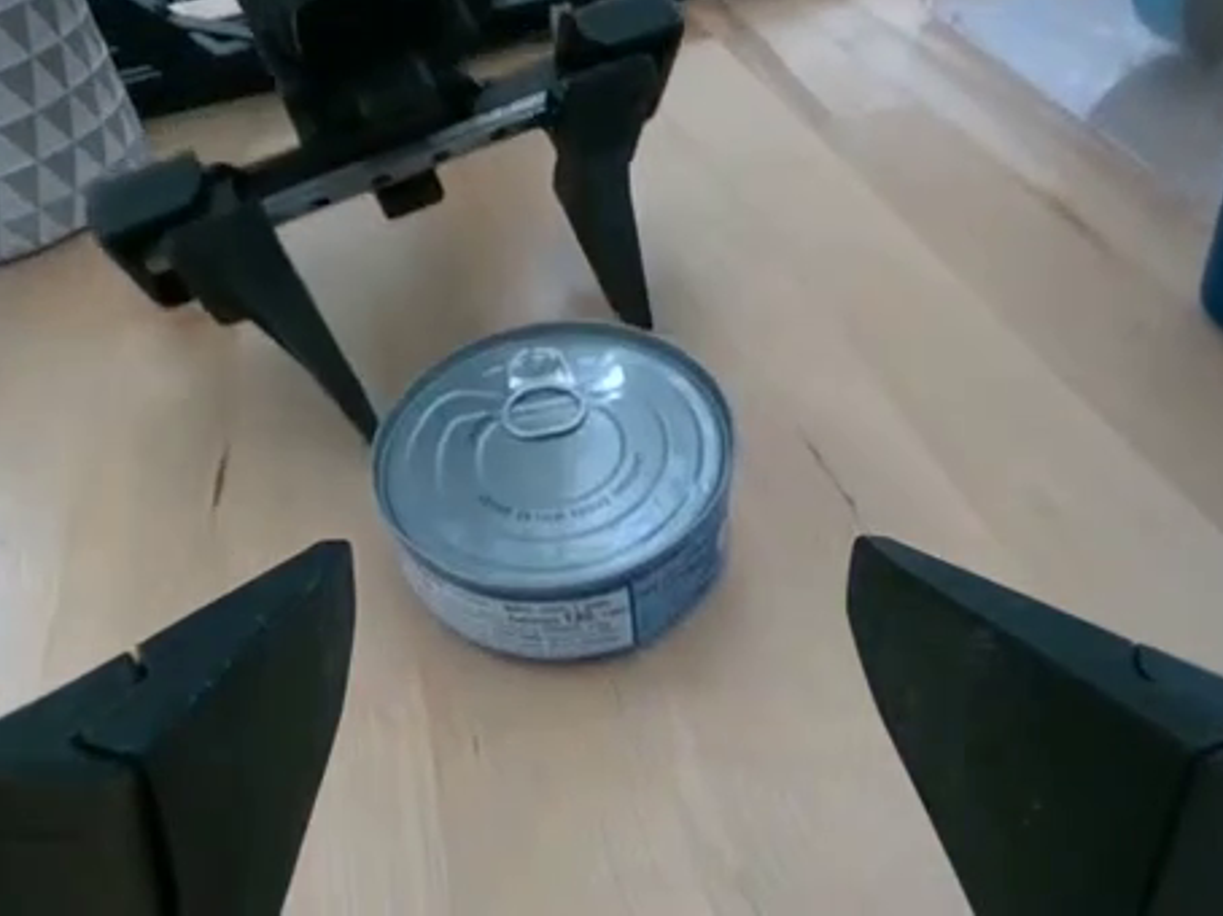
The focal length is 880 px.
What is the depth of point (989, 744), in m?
0.080
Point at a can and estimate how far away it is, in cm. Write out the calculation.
Location: (556, 486)
Endpoints: (375, 493), (731, 493)
Span in pixels = 731 - 375 = 356 px
True span: about 7.7 cm
Distance from the camera = focal length * true span / span in pixels = 880 * 7.7 / 356 = 19.0 cm
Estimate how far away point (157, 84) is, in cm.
45.2
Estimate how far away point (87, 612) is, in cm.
23.0
